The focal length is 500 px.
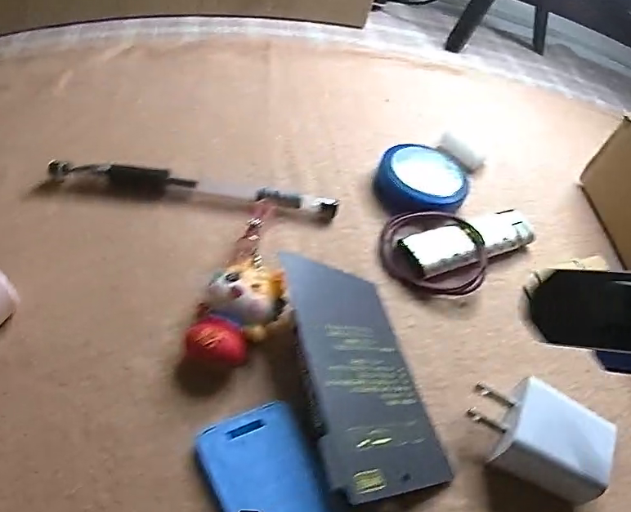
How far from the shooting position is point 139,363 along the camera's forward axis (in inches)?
7.06

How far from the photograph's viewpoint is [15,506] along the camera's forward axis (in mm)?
137

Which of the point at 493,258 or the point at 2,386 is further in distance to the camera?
the point at 493,258

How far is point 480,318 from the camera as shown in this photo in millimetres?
222

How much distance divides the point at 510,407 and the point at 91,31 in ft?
1.28

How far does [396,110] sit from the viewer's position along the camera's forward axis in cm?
32.1

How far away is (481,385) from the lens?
0.647 ft

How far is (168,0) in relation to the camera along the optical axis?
1.186 ft

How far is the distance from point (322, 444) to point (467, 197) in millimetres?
174

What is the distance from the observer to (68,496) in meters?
0.14

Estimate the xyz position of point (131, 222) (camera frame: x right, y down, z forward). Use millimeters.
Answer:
(-85, -19, 222)

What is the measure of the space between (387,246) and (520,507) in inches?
5.17

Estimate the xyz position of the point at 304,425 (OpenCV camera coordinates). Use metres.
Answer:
(-0.005, 0.060, 0.173)

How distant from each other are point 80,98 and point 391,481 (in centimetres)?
27.8

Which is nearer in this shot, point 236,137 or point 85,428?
point 85,428

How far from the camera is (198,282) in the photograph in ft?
0.68

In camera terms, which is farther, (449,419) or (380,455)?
(449,419)
